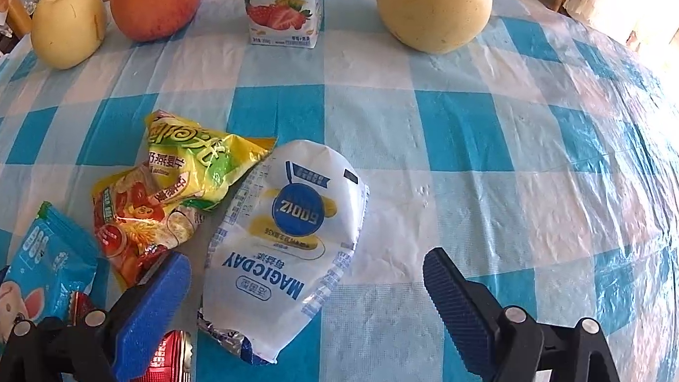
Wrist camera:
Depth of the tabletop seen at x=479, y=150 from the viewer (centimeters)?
approx. 15.6 centimeters

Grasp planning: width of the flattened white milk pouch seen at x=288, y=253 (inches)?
approx. 2.2 inches

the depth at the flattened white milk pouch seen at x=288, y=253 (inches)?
approx. 4.6 inches

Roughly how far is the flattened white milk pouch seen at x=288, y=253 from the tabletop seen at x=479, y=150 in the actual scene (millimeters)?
approx. 123 millimeters

